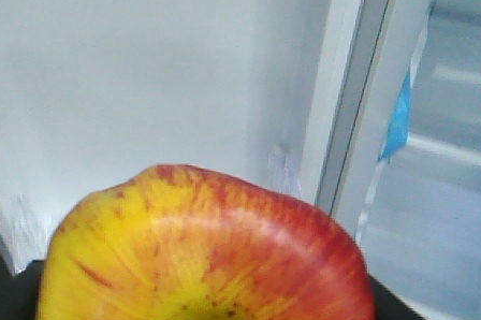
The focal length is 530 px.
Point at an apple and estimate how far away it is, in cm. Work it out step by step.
Location: (204, 307)
Opposite edges: (39, 303), (373, 303)
Span in the image = 373 − 39 = 334 px
True span ≈ 5.9 cm
Distance from the camera = focal length × true span / span in the image = 530 × 5.9 / 334 = 9.4 cm
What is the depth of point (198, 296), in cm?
9.4
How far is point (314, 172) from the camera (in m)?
0.538
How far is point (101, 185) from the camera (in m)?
0.539
